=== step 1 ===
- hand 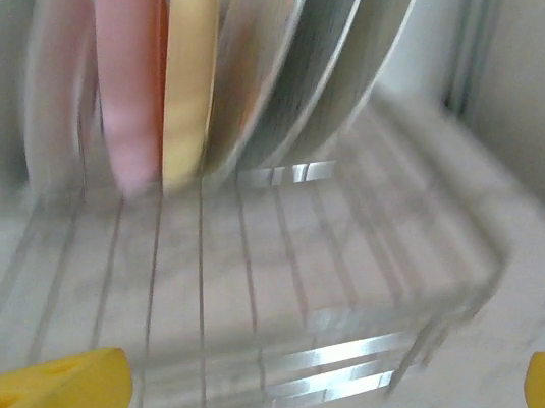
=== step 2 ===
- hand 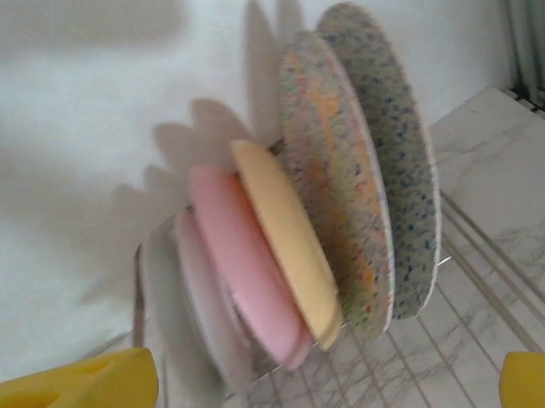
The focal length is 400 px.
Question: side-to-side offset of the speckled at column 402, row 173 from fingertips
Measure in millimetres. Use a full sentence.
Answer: The left/right gap between the gripper fingers and the speckled at column 402, row 173 measures 43 mm right.

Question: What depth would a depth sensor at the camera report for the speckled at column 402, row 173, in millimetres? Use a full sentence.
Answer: The speckled at column 402, row 173 appears at a camera distance of 233 mm.

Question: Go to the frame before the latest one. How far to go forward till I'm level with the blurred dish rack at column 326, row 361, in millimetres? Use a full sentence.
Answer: The remaining forward travel before the fingers are even with the blurred dish rack at column 326, row 361 is 112 mm.

